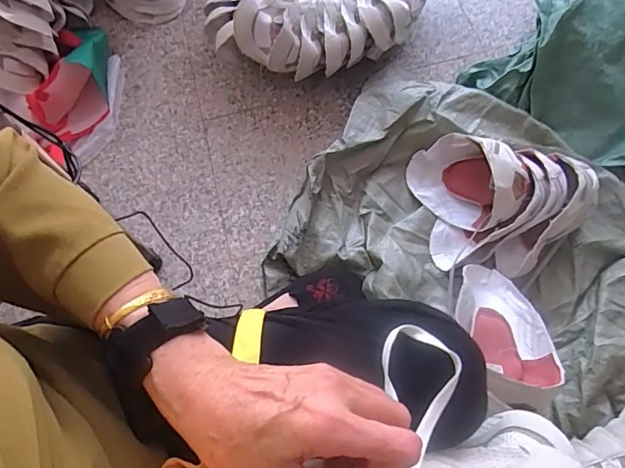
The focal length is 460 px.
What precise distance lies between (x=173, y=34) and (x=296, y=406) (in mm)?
880

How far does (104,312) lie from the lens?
0.260 m

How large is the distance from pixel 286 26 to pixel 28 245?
22.45 inches

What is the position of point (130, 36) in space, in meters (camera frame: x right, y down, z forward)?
(-0.359, -0.391, 0.913)

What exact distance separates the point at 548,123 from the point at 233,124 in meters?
0.544

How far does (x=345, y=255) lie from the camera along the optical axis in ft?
2.390

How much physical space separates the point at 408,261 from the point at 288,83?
40.4 centimetres

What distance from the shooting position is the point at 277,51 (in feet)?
2.411

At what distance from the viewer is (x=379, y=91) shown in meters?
0.769

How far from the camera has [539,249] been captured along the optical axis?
676mm

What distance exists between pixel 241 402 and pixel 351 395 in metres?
0.061

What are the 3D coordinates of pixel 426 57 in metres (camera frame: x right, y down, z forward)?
(0.214, -0.331, 0.867)

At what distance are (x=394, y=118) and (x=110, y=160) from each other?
505mm

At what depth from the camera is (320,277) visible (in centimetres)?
73.1

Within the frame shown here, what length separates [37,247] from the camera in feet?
0.861

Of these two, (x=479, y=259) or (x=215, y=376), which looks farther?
(x=479, y=259)

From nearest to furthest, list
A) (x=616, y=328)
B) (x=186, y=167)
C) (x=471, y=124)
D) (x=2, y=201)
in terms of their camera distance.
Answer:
1. (x=2, y=201)
2. (x=616, y=328)
3. (x=471, y=124)
4. (x=186, y=167)

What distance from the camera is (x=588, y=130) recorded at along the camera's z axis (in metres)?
0.765

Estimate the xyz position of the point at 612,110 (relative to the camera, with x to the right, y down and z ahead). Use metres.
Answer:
(0.484, -0.199, 0.748)

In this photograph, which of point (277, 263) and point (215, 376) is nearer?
point (215, 376)

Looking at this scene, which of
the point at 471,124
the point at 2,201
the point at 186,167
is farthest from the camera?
the point at 186,167

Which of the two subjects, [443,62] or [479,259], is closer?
[479,259]

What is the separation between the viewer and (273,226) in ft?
2.559
